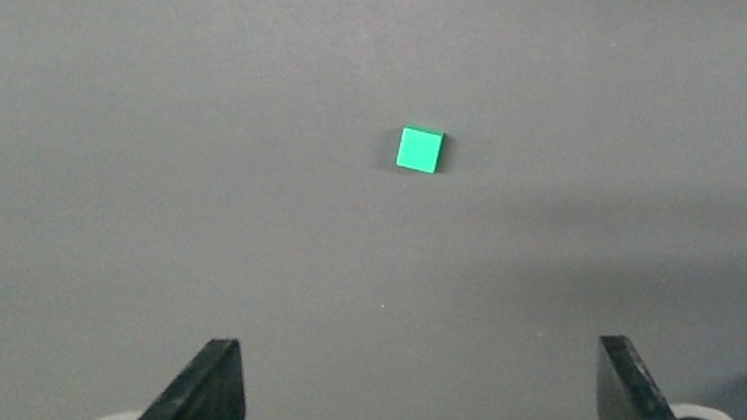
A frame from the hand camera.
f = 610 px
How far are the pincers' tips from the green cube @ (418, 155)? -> About 41.4 centimeters from the green cube @ (418, 155).
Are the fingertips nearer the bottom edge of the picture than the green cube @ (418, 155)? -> Yes.
